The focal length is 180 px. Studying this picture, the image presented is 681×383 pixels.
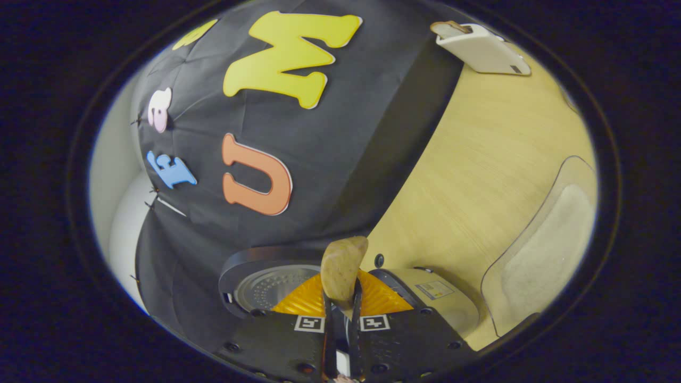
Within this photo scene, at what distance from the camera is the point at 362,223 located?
0.776 meters

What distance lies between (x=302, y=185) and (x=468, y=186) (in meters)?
0.504

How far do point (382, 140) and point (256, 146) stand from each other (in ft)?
1.283

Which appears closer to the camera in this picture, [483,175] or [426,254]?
[483,175]

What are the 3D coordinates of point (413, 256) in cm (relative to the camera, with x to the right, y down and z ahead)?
(20.6, 14.9, 42.4)

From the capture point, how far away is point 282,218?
28.37 inches

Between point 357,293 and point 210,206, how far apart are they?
2.854 feet

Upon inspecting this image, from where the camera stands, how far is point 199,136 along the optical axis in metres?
0.440

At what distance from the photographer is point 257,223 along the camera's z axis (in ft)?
2.456

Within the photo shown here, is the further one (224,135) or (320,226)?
(320,226)

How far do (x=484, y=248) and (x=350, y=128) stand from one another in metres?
0.464

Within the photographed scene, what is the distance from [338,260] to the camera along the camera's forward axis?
100 millimetres

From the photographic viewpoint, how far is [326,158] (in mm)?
520

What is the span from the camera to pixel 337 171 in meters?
0.554

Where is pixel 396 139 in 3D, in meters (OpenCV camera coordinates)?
(0.177, -0.232, 0.472)

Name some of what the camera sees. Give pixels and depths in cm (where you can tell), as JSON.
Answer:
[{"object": "white toaster", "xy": [481, 48]}, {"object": "spoon", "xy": [343, 268], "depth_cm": 9.9}, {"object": "cooker lid", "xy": [266, 282]}]

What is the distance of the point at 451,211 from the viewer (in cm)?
34.7

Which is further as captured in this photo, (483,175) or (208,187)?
(208,187)
